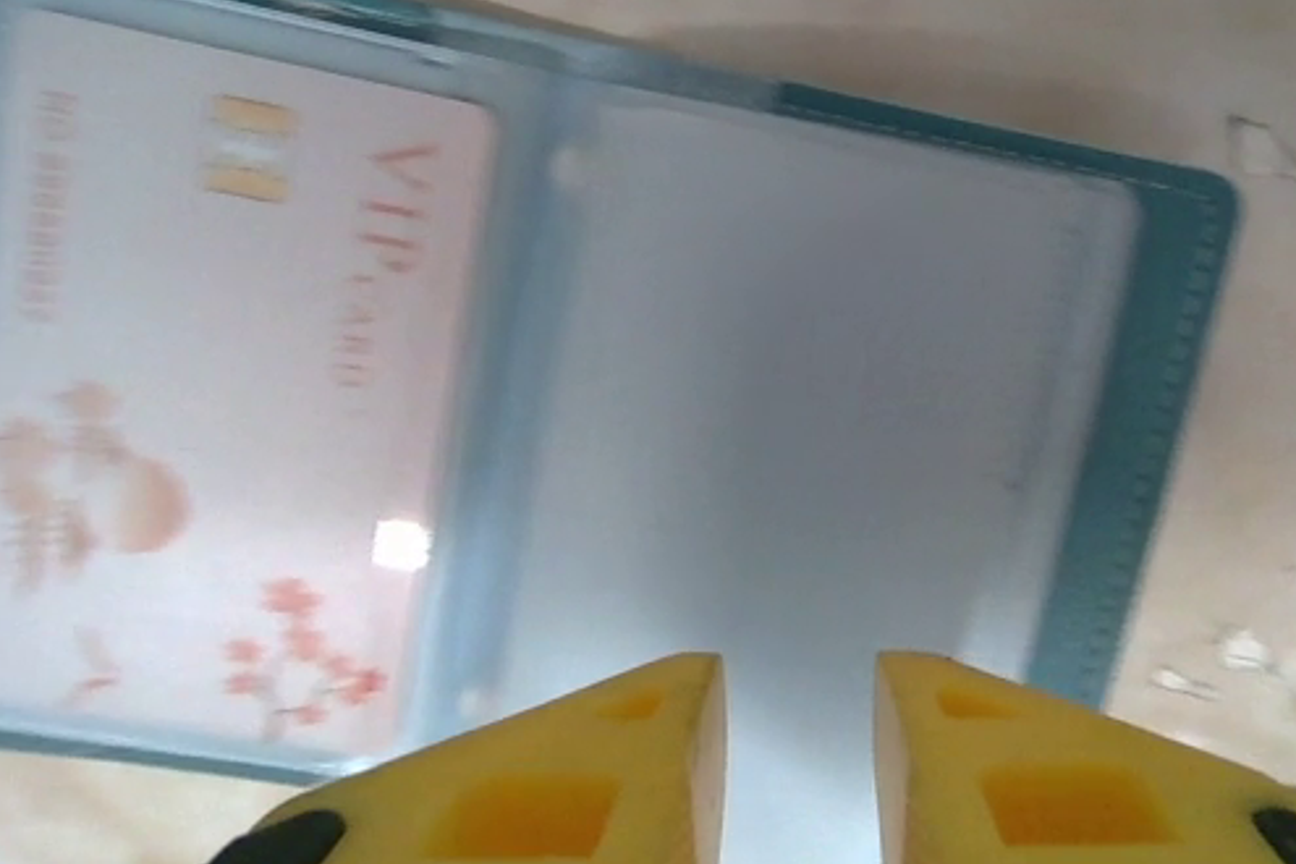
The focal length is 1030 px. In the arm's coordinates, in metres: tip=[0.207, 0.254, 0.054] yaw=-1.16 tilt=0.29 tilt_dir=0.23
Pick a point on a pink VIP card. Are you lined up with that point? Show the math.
Pink VIP card: pixel (223, 255)
Spot straight below the gripper: (781, 520)
Error right in the image: about -0.066 m
Error up in the image: about 0.037 m
Image right, in the arm's axes = (cos(yaw), sin(yaw)) = (cos(-1.16), sin(-1.16)) = (0.399, -0.917)
Image up, in the arm's axes = (-sin(yaw), cos(yaw)) = (0.917, 0.399)
Move = error right * image right + error up * image up = -0.066 * (0.399, -0.917) + 0.037 * (0.917, 0.399) = (0.008, 0.075) m
Target = tip + move = (0.207, 0.254) + (0.008, 0.075) = (0.215, 0.329) m
Distance to move = sqrt(0.008^2 + 0.075^2) = 0.075 m
Lined up (within 0.02 m)? 0.075 >= 0.02, so no
